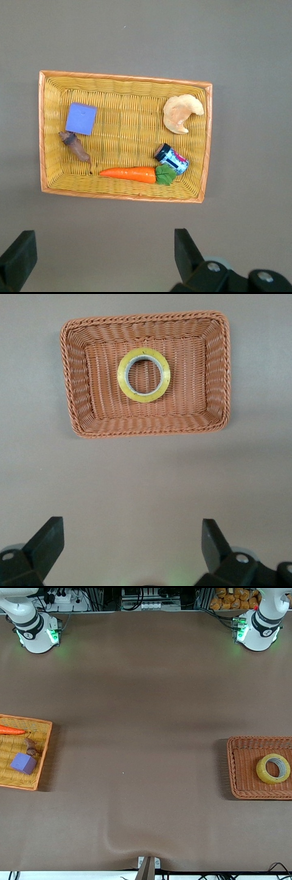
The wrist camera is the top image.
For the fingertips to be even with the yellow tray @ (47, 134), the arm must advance 396 millimetres.
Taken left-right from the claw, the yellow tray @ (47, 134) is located 159 millimetres to the left.
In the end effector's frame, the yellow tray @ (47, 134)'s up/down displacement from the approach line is 45 millimetres up.
